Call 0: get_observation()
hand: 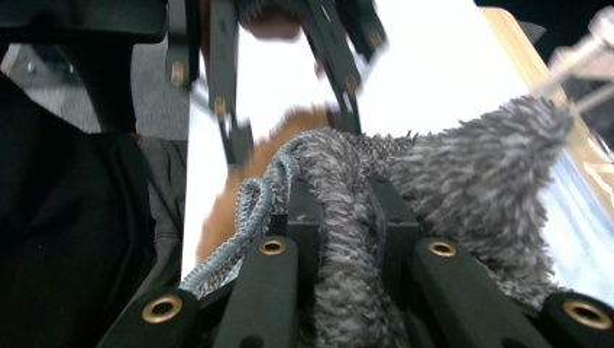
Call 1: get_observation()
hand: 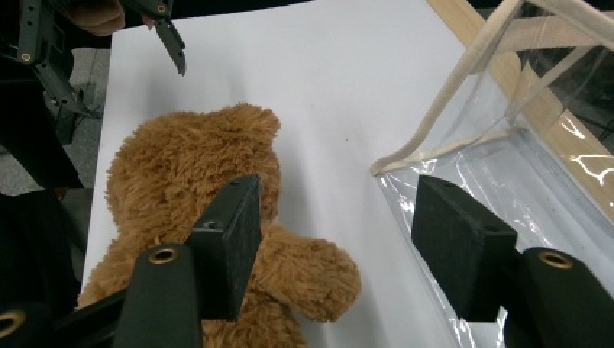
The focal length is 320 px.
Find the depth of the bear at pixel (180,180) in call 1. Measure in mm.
202 mm
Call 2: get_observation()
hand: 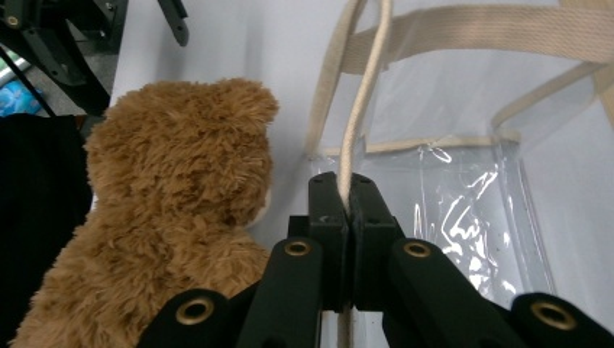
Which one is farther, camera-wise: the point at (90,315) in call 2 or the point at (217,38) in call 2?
The point at (217,38) in call 2
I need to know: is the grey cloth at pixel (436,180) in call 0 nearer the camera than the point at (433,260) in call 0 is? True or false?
False
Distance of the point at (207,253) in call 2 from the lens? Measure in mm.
175 mm
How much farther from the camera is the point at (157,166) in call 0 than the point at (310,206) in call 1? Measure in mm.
139 mm
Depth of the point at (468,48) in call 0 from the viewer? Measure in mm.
525 mm
